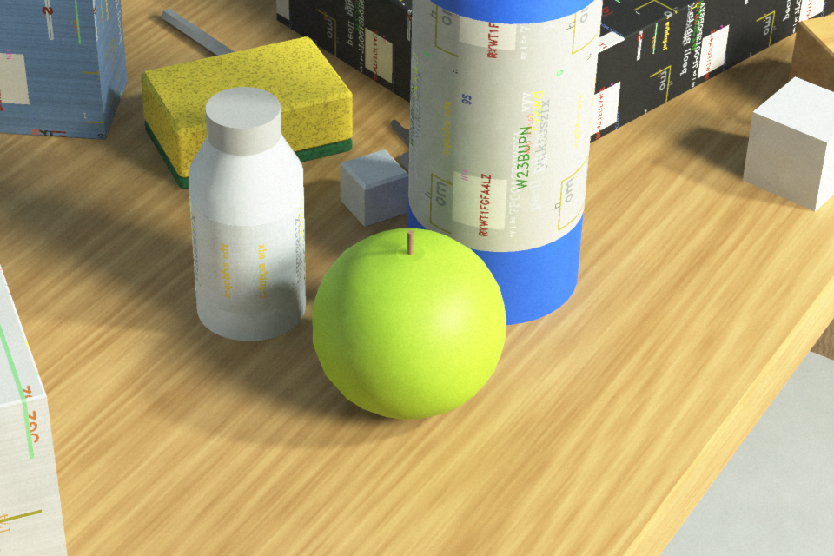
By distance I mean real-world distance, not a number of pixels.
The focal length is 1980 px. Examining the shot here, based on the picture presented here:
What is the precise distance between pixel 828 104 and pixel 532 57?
211 mm

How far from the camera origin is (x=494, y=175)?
799 mm

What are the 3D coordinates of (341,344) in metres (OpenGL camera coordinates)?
(-0.029, -0.026, -0.764)

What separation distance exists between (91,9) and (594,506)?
1.100 feet

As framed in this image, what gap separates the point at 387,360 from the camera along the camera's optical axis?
75.7 centimetres

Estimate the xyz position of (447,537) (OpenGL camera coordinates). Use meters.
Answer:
(0.012, -0.098, -0.750)

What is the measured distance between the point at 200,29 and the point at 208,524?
1.146 ft

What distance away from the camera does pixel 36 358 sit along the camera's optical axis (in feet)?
2.710

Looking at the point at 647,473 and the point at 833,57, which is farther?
the point at 833,57

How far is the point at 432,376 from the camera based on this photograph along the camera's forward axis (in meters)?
0.760

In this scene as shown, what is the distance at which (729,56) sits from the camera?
100.6cm

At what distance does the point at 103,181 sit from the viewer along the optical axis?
3.037ft

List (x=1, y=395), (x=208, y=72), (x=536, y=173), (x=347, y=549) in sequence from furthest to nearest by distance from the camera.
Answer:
1. (x=208, y=72)
2. (x=536, y=173)
3. (x=347, y=549)
4. (x=1, y=395)

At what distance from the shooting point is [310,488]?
2.522 feet

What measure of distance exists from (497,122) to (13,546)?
24.8 cm

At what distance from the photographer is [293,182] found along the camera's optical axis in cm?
80.2
